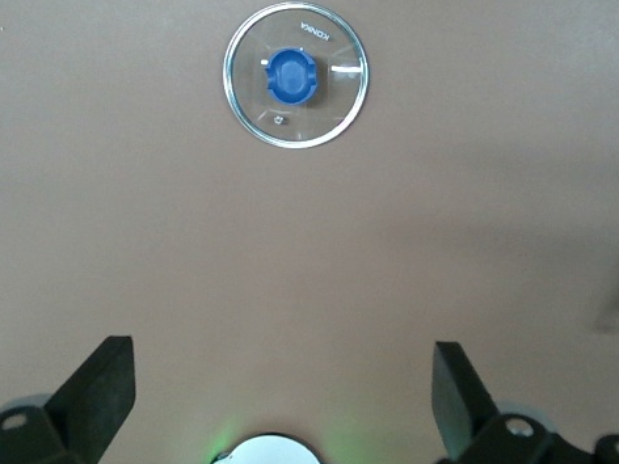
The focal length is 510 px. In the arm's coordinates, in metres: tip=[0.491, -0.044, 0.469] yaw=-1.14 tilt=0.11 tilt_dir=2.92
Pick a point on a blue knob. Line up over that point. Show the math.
Blue knob: pixel (290, 71)
Spot straight below the gripper: (333, 161)
Gap right in the picture ≈ -0.044 m
Gap up in the picture ≈ 0.108 m
Picture right, in the arm's axes = (cos(yaw), sin(yaw)) = (cos(-1.14), sin(-1.14)) = (0.418, -0.909)
Picture up, in the arm's axes = (-sin(yaw), cos(yaw)) = (0.909, 0.418)
Move = gap right × picture right + gap up × picture up = -0.044 × (0.418, -0.909) + 0.108 × (0.909, 0.418) = (0.080, 0.085) m
Goal = tip + move = (0.491, -0.044) + (0.080, 0.085) = (0.571, 0.041) m
Length of the move = √(0.080² + 0.085²) = 0.117 m
Lined up before the move (within 0.02 m)? 0.117 ≥ 0.02, so no
